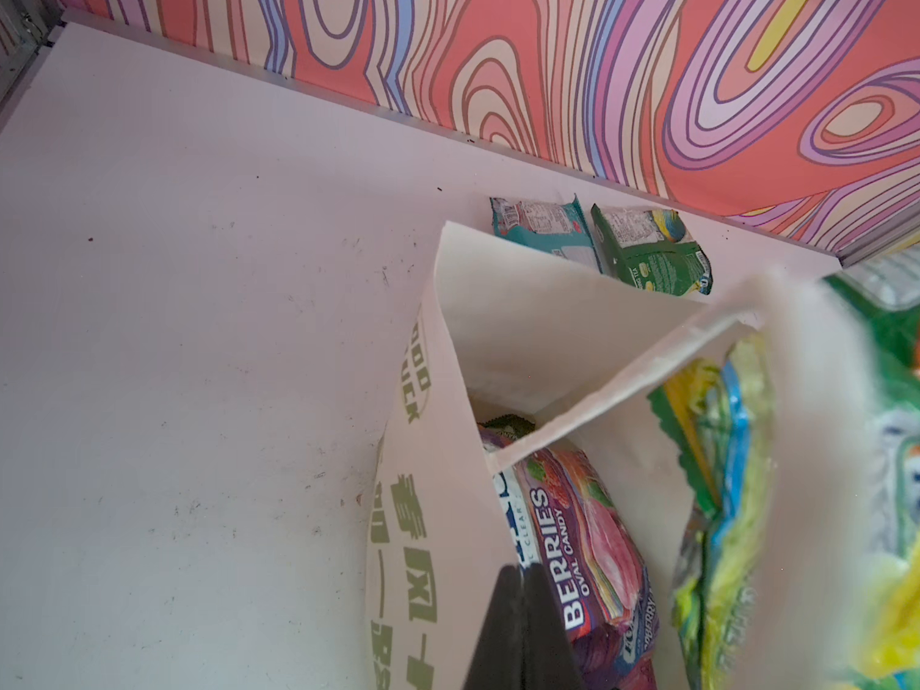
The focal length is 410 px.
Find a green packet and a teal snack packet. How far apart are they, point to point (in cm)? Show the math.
Green packet: at (659, 261), depth ≈ 52.2 cm
Teal snack packet: at (541, 225), depth ≈ 47.2 cm
Difference in the image plane ≈ 15.6 cm
Depth difference = 52.2 - 47.2 = 5.0 cm
Total distance = √(difference in the image plane² + depth difference²) = √(15.6² + 5.0²) = 16.4 cm
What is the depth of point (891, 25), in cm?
47.4
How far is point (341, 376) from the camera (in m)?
0.36
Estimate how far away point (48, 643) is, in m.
0.24
